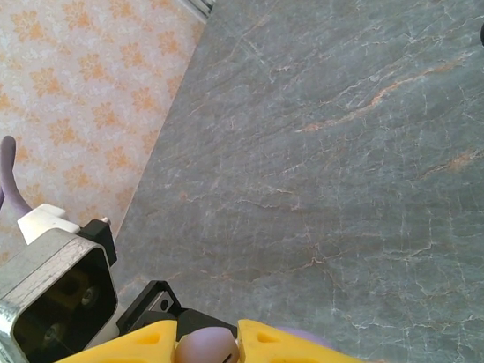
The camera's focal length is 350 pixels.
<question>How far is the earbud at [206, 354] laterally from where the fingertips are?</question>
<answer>Left 0.1 centimeters</answer>
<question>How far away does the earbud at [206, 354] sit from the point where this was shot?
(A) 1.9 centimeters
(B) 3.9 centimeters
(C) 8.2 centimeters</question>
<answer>C</answer>
